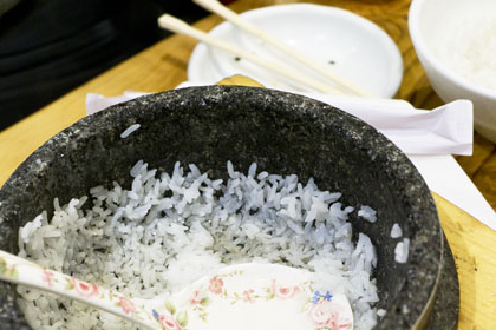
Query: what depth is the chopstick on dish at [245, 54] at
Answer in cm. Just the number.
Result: 59
